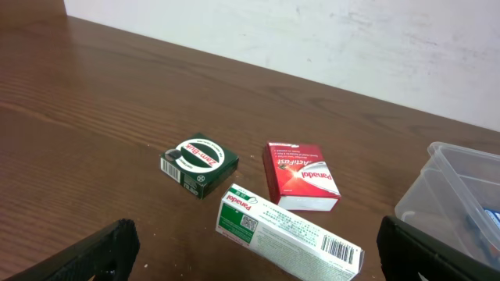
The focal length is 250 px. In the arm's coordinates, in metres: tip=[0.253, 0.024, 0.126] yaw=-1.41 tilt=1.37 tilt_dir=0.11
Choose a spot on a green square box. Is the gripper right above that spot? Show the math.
Green square box: pixel (198, 163)
Going straight down, the gripper lands: below the image
Offset right in the image ≈ -0.033 m
Offset up in the image ≈ 0.150 m
Image right, in the arm's axes = (cos(yaw), sin(yaw)) = (cos(-1.41), sin(-1.41)) = (0.160, -0.987)
Image up, in the arm's axes = (-sin(yaw), cos(yaw)) = (0.987, 0.160)
Move = offset right · image right + offset up · image up = -0.033 · (0.160, -0.987) + 0.150 · (0.987, 0.160) = (0.143, 0.057) m
Target = tip + move = (0.253, 0.024) + (0.143, 0.057) = (0.396, 0.081) m
Distance to move = √(0.143² + 0.057²) = 0.154 m
Lined up (within 0.02 m)? 0.154 ≥ 0.02, so no
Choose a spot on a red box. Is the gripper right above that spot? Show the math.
Red box: pixel (301, 183)
Going straight down, the gripper lands: below the image
Offset right in the image ≈ 0.080 m
Offset up in the image ≈ 0.139 m
Image right, in the arm's axes = (cos(yaw), sin(yaw)) = (cos(-1.41), sin(-1.41)) = (0.160, -0.987)
Image up, in the arm's axes = (-sin(yaw), cos(yaw)) = (0.987, 0.160)
Move = offset right · image right + offset up · image up = 0.080 · (0.160, -0.987) + 0.139 · (0.987, 0.160) = (0.150, -0.057) m
Target = tip + move = (0.253, 0.024) + (0.150, -0.057) = (0.403, -0.033) m
Distance to move = √(0.150² + (-0.057)²) = 0.160 m
Lined up (within 0.02 m)? 0.160 ≥ 0.02, so no
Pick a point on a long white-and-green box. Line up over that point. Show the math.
Long white-and-green box: pixel (306, 250)
Going straight down, the gripper lands: below the image
Offset right in the image ≈ 0.066 m
Offset up in the image ≈ 0.050 m
Image right, in the arm's axes = (cos(yaw), sin(yaw)) = (cos(-1.41), sin(-1.41)) = (0.160, -0.987)
Image up, in the arm's axes = (-sin(yaw), cos(yaw)) = (0.987, 0.160)
Move = offset right · image right + offset up · image up = 0.066 · (0.160, -0.987) + 0.050 · (0.987, 0.160) = (0.060, -0.057) m
Target = tip + move = (0.253, 0.024) + (0.060, -0.057) = (0.313, -0.033) m
Distance to move = √(0.060² + (-0.057)²) = 0.083 m
Lined up before moving (within 0.02 m)? 0.083 ≥ 0.02, so no
